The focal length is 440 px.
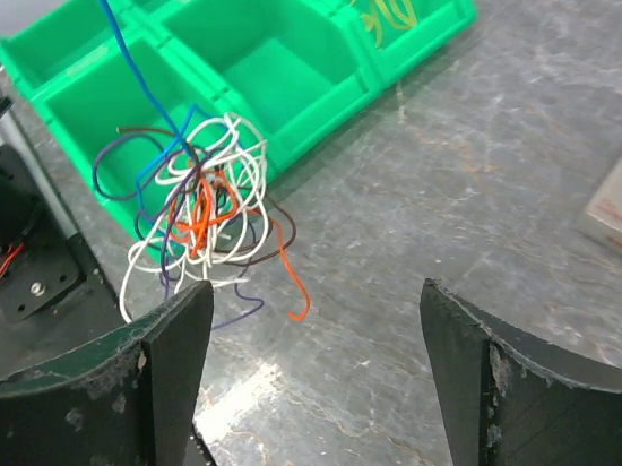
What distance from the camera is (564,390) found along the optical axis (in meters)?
0.062

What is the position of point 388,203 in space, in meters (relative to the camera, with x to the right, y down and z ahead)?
(0.065, -0.025, 0.368)

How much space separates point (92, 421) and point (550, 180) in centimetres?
37.1

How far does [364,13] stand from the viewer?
46.8 centimetres

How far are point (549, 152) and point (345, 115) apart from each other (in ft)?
0.569

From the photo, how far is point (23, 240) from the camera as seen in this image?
0.397m

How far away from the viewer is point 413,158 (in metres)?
0.383

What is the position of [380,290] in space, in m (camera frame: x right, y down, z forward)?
(0.053, 0.044, 0.337)

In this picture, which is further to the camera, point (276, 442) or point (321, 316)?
point (321, 316)

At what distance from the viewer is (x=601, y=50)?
0.401 metres

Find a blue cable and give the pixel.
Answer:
(136,70)

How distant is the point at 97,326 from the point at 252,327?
0.428ft

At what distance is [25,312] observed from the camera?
37.0 cm

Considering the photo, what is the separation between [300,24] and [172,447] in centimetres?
38.7

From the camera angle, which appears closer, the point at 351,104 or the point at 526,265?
the point at 526,265

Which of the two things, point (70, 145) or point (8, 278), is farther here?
point (8, 278)

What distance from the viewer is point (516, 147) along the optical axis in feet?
1.217

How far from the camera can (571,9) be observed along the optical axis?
1.404 ft
